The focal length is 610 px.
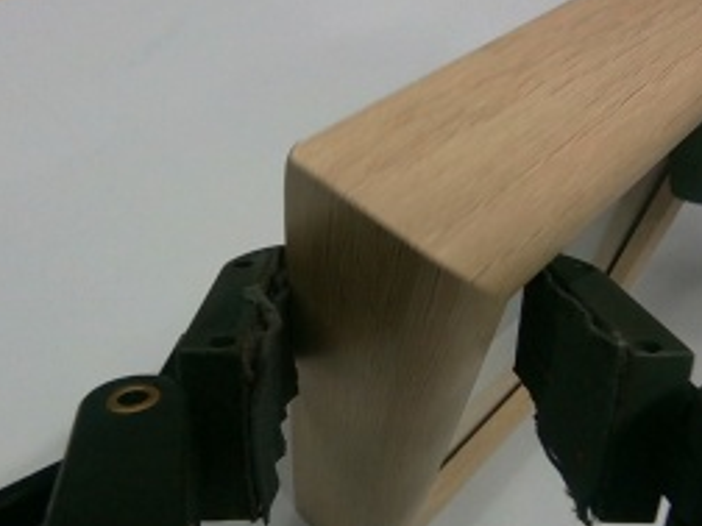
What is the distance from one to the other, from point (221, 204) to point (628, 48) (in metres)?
0.17

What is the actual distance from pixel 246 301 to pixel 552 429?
0.05 metres

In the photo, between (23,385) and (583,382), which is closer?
(583,382)

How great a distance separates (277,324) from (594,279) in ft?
0.15

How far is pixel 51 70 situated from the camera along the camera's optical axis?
0.27 metres

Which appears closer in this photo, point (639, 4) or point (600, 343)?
point (600, 343)

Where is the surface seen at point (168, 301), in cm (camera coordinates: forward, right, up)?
(20.4, -6.1, -1.3)

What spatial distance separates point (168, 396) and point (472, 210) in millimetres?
42

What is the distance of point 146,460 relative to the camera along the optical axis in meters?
0.06

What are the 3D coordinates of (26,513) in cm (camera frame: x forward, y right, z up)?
(6.4, -3.5, -2.7)

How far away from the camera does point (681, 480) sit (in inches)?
2.75

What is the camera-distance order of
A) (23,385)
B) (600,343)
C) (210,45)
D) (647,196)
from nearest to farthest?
(600,343), (647,196), (23,385), (210,45)

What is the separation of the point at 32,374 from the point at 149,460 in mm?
144

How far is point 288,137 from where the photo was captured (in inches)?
10.36

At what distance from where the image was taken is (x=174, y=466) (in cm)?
5.9

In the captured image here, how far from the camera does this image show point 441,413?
89mm

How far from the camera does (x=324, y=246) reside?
0.270 feet

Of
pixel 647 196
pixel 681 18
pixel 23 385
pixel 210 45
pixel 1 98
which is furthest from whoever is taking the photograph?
pixel 210 45

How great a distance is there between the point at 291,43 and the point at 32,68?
0.12 m

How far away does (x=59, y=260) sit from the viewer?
8.22 inches

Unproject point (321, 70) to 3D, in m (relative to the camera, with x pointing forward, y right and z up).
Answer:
(0.297, -0.014, 0.094)

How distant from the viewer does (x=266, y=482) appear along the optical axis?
7.9 cm
